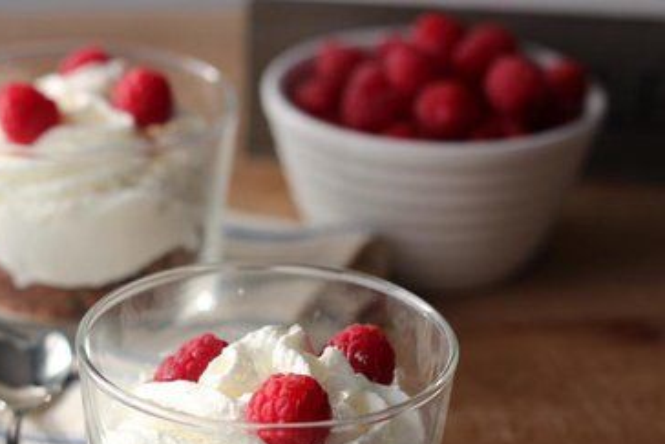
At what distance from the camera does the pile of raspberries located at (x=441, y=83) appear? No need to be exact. 652 millimeters
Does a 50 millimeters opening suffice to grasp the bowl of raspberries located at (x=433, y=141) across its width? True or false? False
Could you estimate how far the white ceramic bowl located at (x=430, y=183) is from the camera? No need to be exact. 648 millimeters
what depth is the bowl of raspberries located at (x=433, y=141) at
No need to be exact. 651 millimeters
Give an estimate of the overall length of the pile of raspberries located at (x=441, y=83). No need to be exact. 91 millimeters
